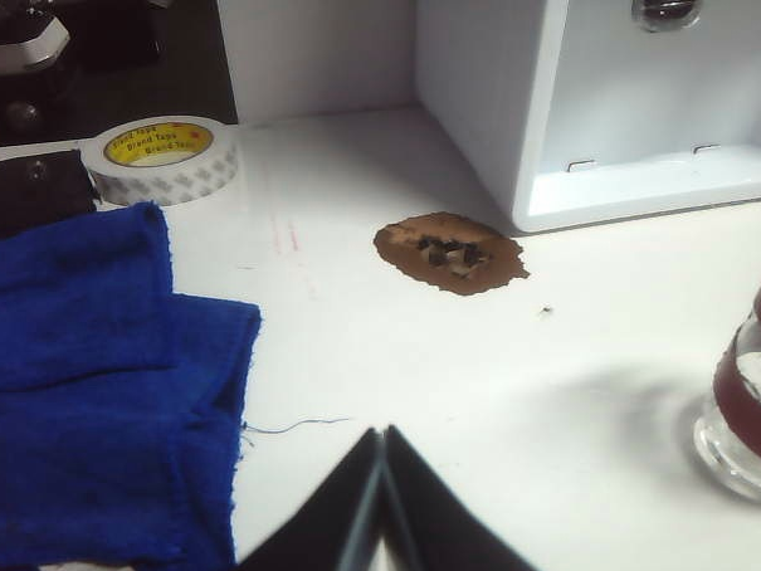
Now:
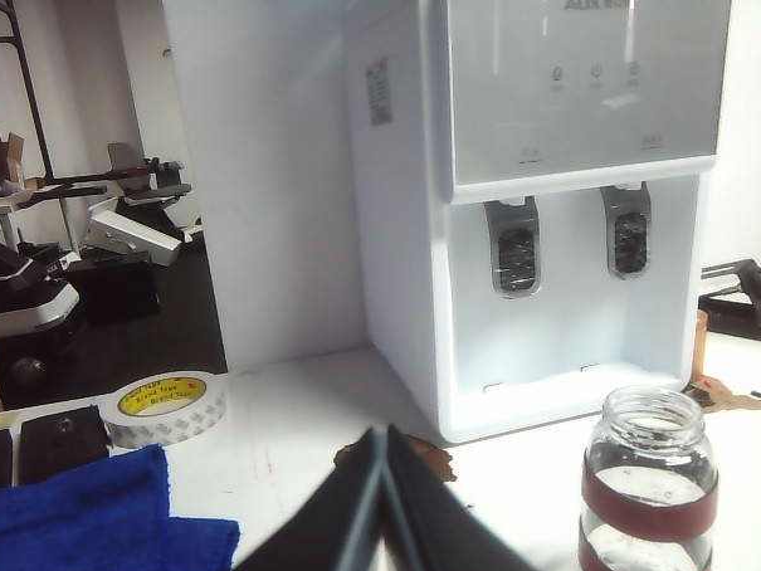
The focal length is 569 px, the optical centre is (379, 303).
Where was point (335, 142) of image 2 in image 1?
out of view
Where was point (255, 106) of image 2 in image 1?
out of view
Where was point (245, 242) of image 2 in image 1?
out of view
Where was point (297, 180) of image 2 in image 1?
out of view
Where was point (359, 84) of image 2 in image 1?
out of view
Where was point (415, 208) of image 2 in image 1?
out of view
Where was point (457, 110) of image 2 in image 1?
out of view
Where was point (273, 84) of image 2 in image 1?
out of view
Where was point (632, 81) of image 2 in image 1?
out of view
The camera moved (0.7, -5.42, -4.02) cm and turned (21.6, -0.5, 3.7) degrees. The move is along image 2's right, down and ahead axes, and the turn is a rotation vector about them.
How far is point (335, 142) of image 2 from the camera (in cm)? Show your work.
Match in image 1: out of view, so can't triangulate
Estimated depth ≈ 56.1 cm
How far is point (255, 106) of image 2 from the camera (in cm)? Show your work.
Match in image 1: out of view, so can't triangulate
Estimated depth ≈ 53.5 cm
